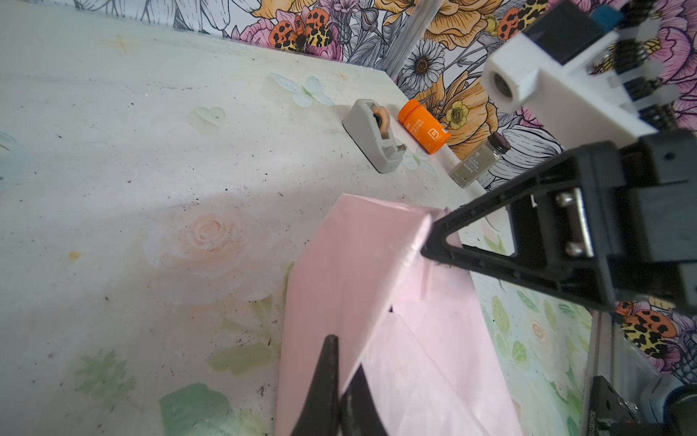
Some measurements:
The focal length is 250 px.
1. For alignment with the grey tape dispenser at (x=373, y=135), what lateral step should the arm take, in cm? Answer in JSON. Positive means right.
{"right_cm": 5.9}
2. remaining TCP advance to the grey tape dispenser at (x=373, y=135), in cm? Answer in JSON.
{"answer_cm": 34.2}
